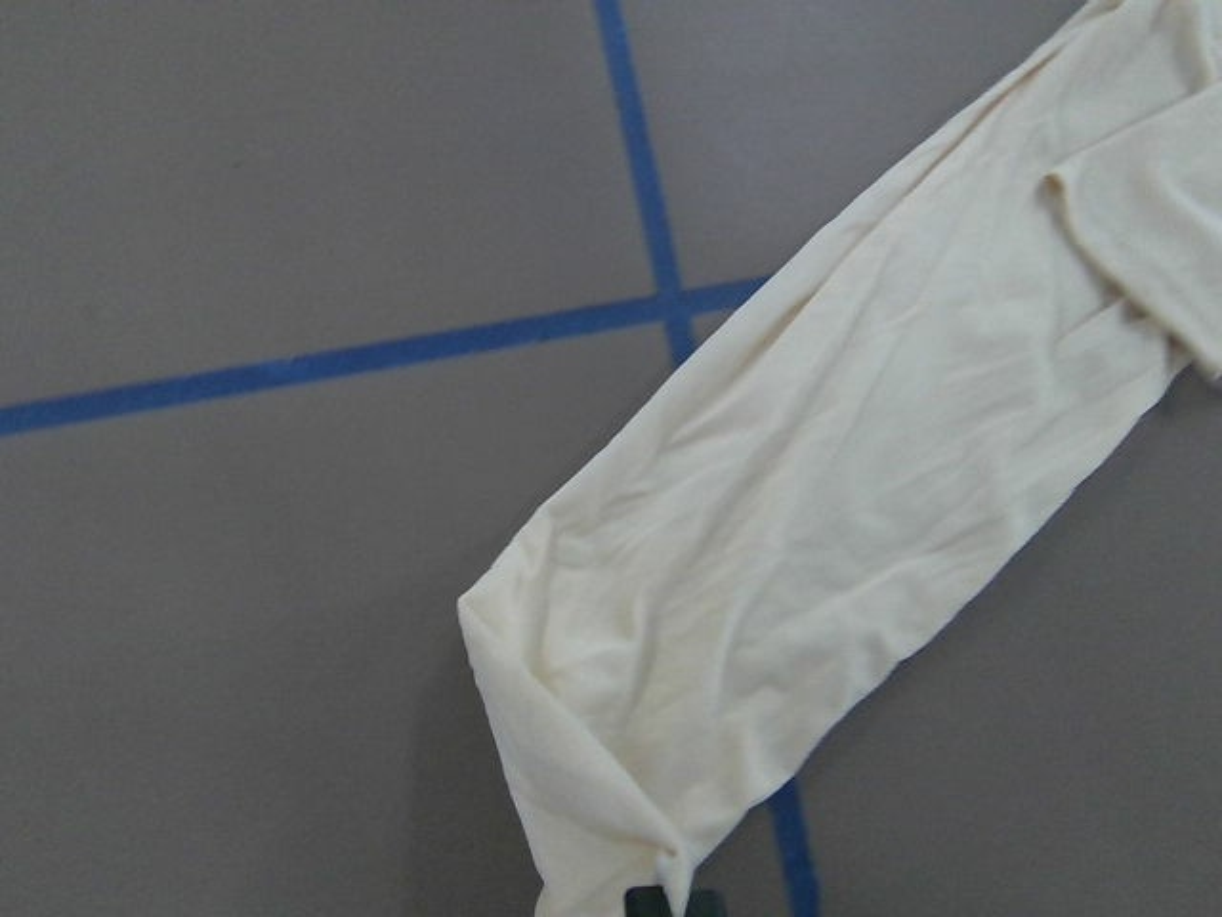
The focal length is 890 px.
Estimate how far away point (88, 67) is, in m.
0.33
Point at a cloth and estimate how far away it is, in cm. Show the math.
Location: (846, 463)
Endpoints: (735, 314), (995, 572)
Span in the image = sqrt((995 - 735)^2 + (572 - 314)^2) = 366 px
Physical span ≈ 12.6 cm
Distance = focal length * physical span / span in the image = 890 * 12.6 / 366 = 30.6 cm
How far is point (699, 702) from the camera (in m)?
0.28
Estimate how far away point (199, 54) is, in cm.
33.9
